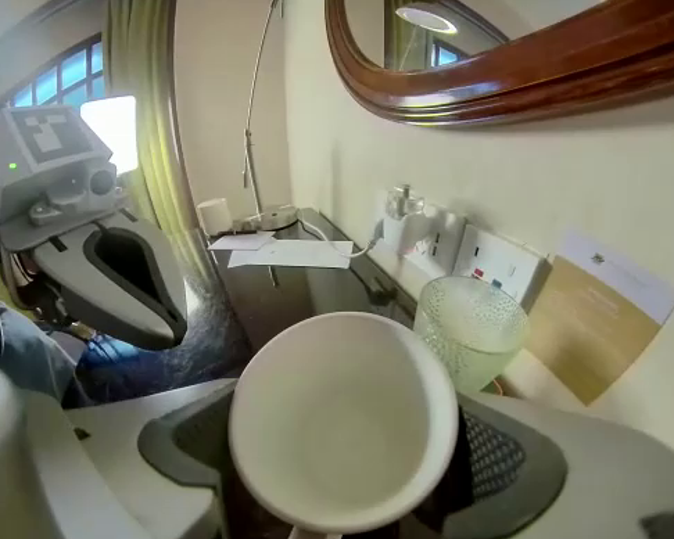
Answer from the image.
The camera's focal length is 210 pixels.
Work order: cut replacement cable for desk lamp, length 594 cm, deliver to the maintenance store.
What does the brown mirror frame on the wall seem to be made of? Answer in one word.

Wood

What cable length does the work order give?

The work order gives a cable length of 594 cm.

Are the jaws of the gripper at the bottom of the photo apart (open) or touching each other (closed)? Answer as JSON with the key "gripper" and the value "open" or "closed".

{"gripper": "open"}

distance from camera to the spot at (429, 299)?

14.2 cm.

Work out how far the spot seen at (346, 403) is from the camera's viewpoint.

9.4 cm.

How far from the camera would you say the spot at (212, 348) is?

23.4 cm.

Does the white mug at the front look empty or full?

The white mug looks empty.

